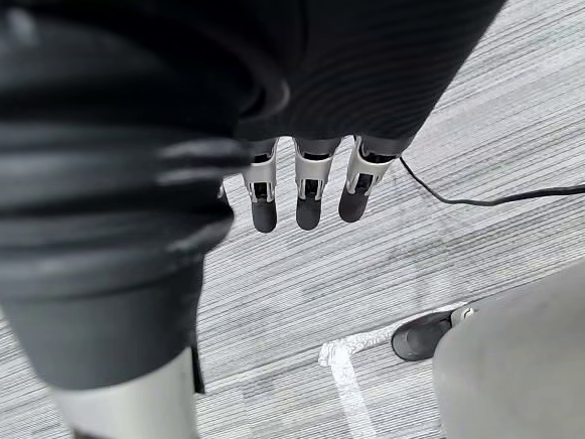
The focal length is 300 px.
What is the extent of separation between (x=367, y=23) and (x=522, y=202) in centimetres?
57.5

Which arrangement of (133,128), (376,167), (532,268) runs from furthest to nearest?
(532,268), (376,167), (133,128)

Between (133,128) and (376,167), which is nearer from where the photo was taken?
(133,128)

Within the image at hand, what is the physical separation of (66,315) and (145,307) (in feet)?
0.038

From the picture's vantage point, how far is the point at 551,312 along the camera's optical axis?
0.146m

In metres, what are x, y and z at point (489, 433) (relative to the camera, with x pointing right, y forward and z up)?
(0.107, 0.156, -0.116)

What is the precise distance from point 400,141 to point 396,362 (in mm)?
501

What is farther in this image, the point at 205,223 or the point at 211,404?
the point at 211,404

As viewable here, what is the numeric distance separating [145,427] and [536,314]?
184 millimetres

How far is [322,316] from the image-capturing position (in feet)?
1.807

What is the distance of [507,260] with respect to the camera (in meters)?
0.484

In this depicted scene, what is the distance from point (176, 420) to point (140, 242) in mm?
42

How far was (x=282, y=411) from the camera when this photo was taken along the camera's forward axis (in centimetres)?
53.7

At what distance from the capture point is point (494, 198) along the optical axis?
0.508 m

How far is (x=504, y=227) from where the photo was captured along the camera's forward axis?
0.495m

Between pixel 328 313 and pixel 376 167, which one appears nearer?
pixel 376 167

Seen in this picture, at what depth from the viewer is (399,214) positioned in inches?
21.56

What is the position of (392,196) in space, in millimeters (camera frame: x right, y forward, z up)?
(182, 558, 41)

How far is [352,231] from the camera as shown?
0.567 metres

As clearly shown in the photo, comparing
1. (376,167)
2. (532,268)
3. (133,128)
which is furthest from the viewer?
(532,268)

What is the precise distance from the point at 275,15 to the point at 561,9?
2.498 feet

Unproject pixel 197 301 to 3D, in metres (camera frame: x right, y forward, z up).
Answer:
(-0.021, 0.066, -0.018)

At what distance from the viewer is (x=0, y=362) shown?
0.820m
